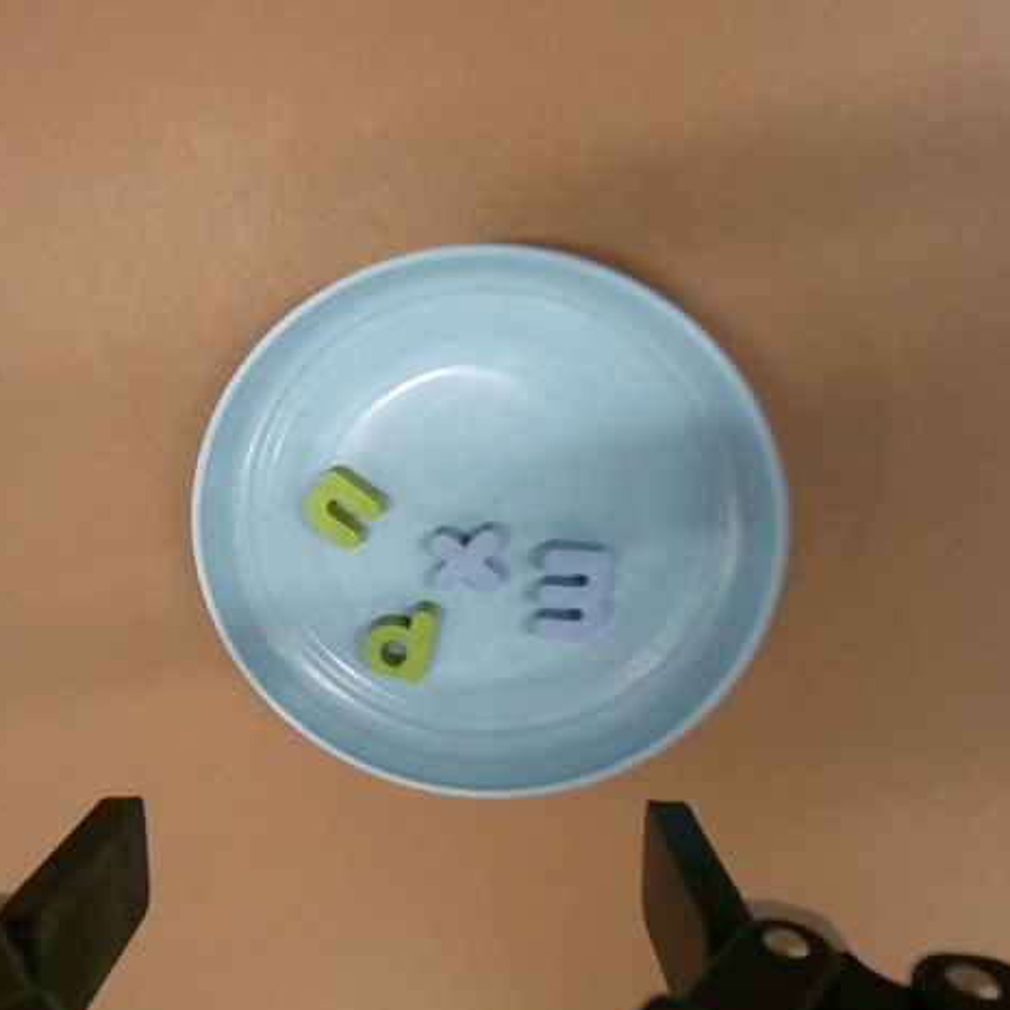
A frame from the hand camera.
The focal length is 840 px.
**Question:** From this photo, how wide is the blue plate? In cm, please.
**Answer:** 19.7 cm

